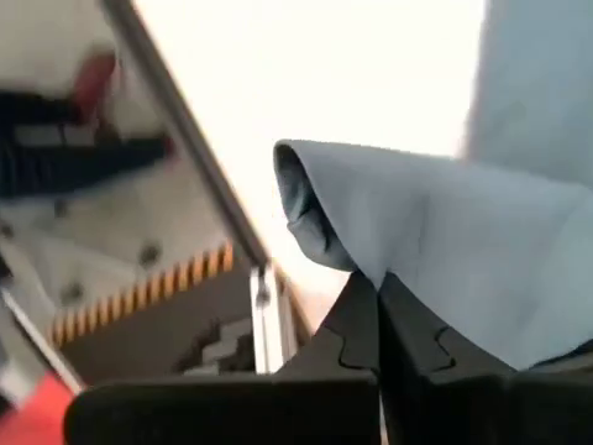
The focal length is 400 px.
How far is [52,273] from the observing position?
1.380 meters

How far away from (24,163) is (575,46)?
0.805 metres

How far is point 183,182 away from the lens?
113.6cm

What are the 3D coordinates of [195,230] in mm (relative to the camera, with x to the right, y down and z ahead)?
(-287, 23, 1183)

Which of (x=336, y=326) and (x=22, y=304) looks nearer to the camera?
(x=336, y=326)

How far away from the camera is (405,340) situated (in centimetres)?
6.8

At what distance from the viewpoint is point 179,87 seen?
248 mm

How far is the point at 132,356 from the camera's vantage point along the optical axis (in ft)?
4.678

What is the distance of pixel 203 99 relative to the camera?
24.7 cm

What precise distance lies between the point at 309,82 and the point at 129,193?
3.545 feet

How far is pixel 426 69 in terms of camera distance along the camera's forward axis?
0.204 m

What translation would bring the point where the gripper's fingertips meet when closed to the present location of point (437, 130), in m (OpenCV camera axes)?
(0.057, -0.069, 0.105)

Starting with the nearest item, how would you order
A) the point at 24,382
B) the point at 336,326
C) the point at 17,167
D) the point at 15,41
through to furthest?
the point at 336,326, the point at 17,167, the point at 15,41, the point at 24,382

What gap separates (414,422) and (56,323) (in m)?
1.674

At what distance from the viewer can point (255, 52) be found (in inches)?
8.99

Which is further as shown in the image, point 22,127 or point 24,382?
point 24,382

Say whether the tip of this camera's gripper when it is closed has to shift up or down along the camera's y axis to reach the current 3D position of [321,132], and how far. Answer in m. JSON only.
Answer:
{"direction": "up", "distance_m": 0.071}

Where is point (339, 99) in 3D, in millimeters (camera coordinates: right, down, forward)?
(24, -69, 223)

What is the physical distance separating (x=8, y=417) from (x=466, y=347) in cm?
208.4

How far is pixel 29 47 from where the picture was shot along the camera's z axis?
1.142 meters

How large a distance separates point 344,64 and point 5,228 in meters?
1.359

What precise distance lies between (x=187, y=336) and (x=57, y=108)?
2.469ft

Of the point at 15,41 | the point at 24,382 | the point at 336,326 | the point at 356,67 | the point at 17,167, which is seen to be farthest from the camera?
the point at 24,382

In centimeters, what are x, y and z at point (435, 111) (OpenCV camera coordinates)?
(7.5, -6.0, 20.9)

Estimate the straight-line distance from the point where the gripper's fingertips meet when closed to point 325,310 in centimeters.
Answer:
16.5

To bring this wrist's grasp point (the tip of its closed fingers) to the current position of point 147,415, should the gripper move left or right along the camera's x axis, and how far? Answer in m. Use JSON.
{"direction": "left", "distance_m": 0.034}

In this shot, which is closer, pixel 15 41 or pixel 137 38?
pixel 137 38
